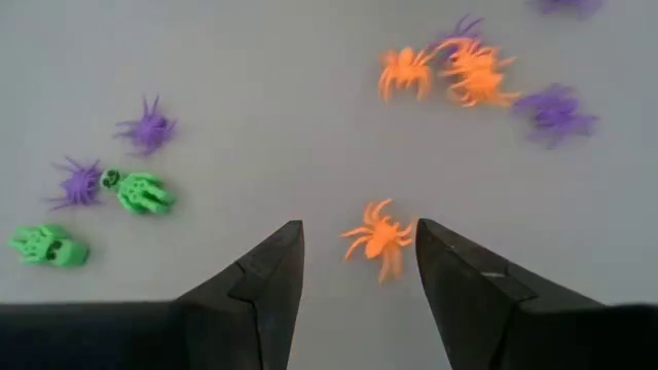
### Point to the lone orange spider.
(380, 235)

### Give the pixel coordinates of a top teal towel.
I don't see the top teal towel anywhere in the frame.

